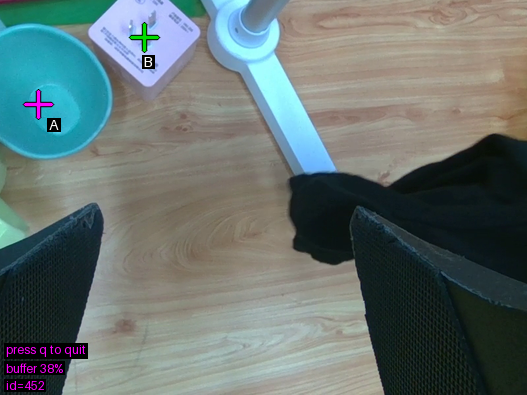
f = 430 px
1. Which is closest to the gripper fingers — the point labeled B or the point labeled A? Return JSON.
{"value": "point labeled B"}
